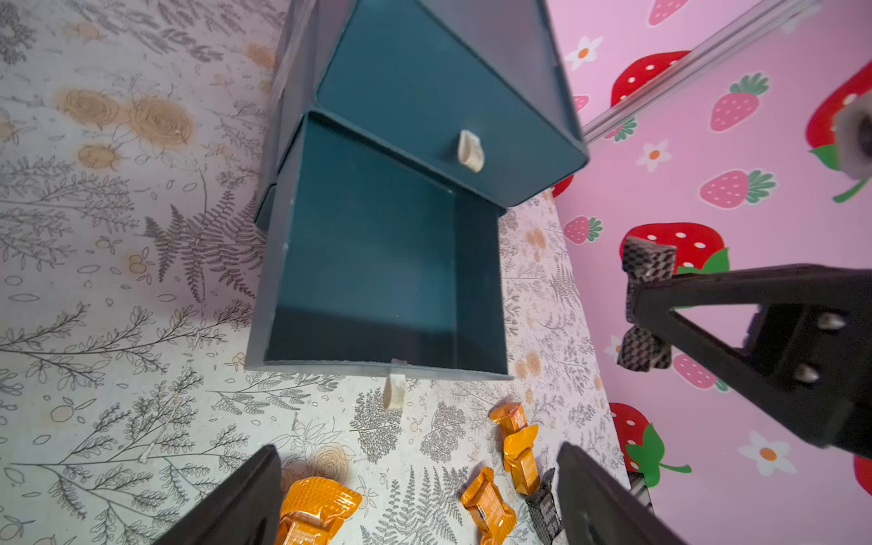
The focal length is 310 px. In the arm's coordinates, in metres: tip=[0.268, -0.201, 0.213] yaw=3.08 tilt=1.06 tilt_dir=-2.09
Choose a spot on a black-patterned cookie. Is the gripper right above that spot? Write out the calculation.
Black-patterned cookie: at (644, 269)
Going straight down, the gripper lands at: (267, 443)
Error right in the picture ≈ 0.109 m
Error up in the picture ≈ 0.078 m
Picture right, in the arm's axes = (cos(yaw), sin(yaw)) = (cos(3.08), sin(3.08)) = (-0.998, 0.062)
Picture up, in the arm's axes = (-sin(yaw), cos(yaw)) = (-0.062, -0.998)
Move = error right × picture right + error up × picture up = 0.109 × (-0.998, 0.062) + 0.078 × (-0.062, -0.998) = (-0.114, -0.071) m
New position = tip + move = (0.268, -0.201) + (-0.114, -0.071) = (0.154, -0.272) m
Length of the move = √((-0.114)² + (-0.071)²) = 0.134 m
Lined up (within 0.02 m)? 0.134 ≥ 0.02, so no
